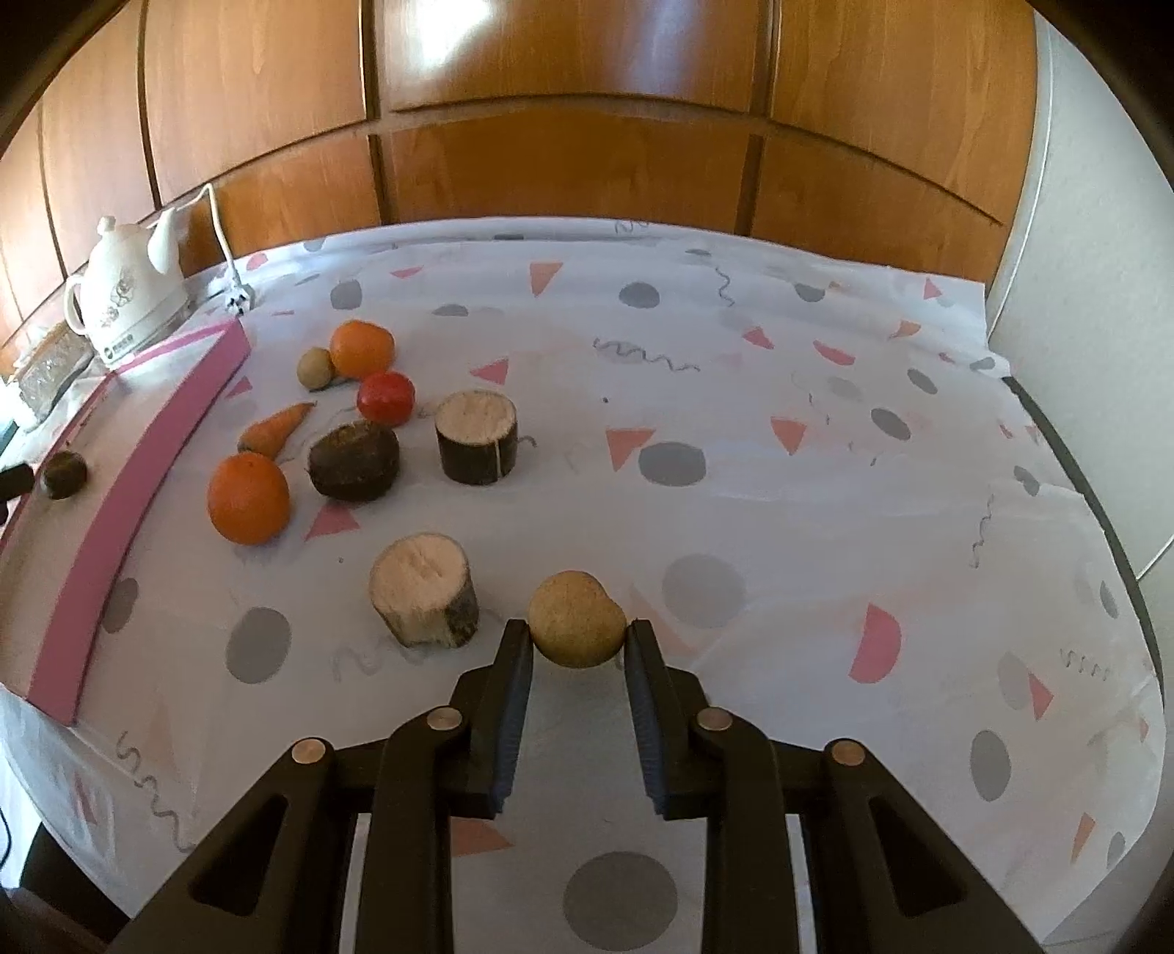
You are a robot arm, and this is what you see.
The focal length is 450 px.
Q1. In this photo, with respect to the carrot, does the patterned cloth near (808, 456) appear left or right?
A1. right

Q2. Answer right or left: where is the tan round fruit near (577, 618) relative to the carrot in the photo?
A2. right

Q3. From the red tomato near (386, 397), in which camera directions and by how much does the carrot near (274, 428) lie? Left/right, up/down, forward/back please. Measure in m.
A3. left by 0.064 m, down by 0.012 m, back by 0.008 m

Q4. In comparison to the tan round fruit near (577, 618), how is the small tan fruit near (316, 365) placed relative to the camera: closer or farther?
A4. farther

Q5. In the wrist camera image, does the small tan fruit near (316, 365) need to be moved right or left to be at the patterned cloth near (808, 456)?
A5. right

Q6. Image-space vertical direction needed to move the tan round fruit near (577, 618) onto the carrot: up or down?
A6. up

